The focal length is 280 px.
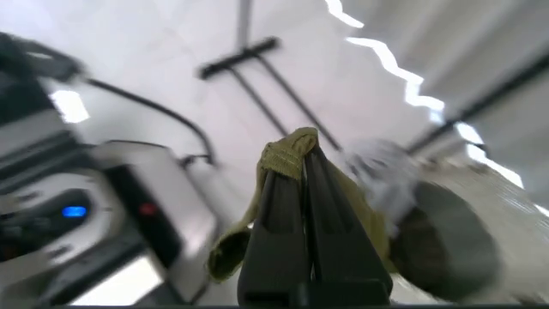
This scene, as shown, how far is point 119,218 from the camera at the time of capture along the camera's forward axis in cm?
44.8

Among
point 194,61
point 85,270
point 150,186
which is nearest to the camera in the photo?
point 85,270

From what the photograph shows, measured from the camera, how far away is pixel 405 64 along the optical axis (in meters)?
1.298

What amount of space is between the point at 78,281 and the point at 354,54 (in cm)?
136.6

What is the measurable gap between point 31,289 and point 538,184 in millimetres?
1570

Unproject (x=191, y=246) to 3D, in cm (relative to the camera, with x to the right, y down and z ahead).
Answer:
(-19.0, 21.7, 64.7)

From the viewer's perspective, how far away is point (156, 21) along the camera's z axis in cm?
122.4

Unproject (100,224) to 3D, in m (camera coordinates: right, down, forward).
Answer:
(-0.271, 0.111, 0.432)

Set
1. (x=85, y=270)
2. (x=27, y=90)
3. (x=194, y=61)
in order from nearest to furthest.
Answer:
(x=85, y=270)
(x=27, y=90)
(x=194, y=61)

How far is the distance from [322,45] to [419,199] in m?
0.856

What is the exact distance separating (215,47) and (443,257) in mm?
1186

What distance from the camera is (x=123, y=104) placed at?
40.59 inches

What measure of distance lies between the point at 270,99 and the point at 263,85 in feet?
0.242

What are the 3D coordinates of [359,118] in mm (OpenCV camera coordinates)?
(382, -156, 1213)

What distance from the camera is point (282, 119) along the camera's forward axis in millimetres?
1138

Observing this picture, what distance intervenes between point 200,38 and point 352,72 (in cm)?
71.8

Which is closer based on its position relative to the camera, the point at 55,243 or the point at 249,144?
the point at 55,243

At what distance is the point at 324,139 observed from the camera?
112.6 centimetres

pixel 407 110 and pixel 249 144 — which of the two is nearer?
pixel 249 144

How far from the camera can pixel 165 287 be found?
413 mm

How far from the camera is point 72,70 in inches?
40.59

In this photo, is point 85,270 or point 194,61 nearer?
point 85,270

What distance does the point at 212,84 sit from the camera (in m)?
1.146
